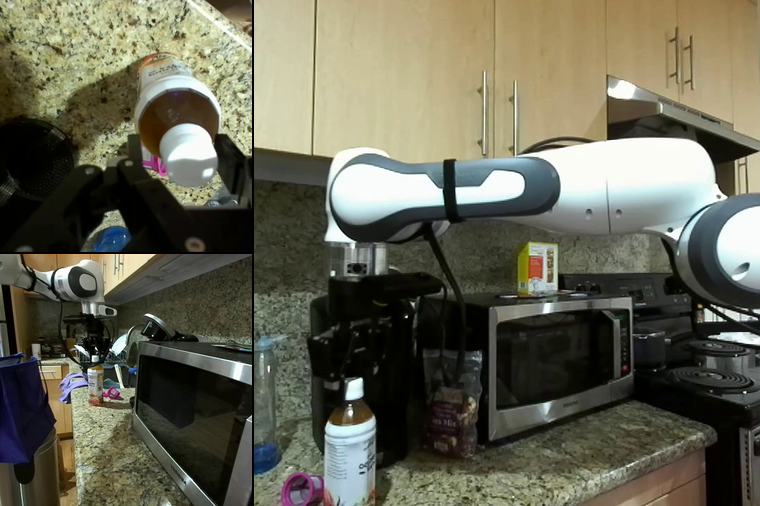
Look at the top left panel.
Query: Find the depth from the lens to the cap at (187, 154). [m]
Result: 0.140 m.
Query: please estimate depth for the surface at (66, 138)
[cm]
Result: 34.9 cm.
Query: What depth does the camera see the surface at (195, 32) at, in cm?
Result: 30.6 cm.
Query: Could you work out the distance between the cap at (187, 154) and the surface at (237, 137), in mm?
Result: 251 mm.
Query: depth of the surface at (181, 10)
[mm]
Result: 297 mm.
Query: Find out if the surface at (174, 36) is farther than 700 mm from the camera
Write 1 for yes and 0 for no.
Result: 0
